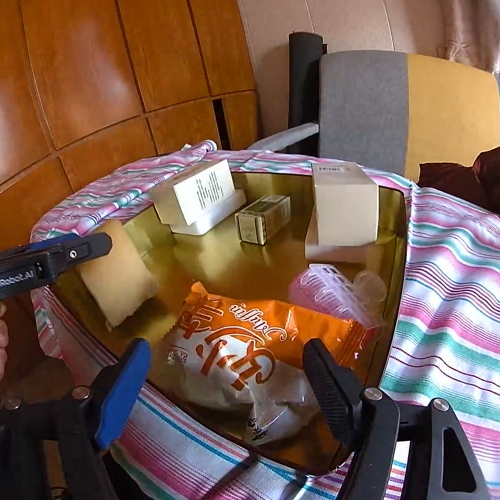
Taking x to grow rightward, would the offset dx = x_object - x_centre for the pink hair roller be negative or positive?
positive
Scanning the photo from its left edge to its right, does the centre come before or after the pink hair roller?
before
